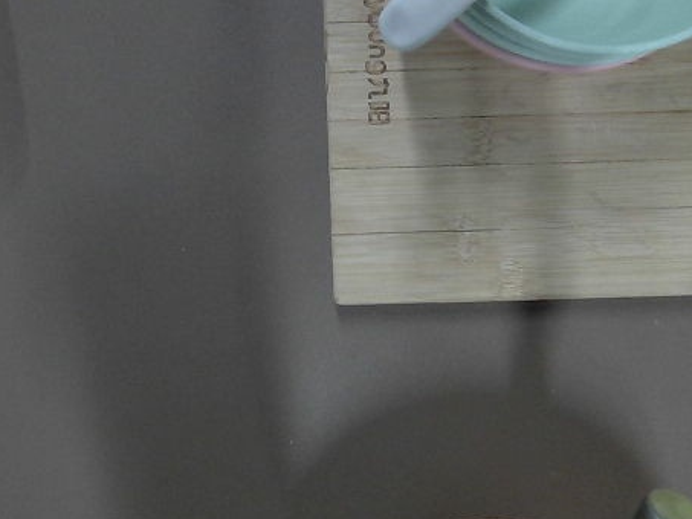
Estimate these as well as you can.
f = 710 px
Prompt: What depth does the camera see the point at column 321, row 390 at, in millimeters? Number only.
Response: 350

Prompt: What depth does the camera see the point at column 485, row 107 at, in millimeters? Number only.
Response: 327

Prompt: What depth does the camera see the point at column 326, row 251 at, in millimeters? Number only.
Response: 345

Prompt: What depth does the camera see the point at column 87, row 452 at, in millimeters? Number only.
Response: 356

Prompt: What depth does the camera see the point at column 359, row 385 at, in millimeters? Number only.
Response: 349

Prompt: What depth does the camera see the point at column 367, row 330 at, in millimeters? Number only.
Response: 347

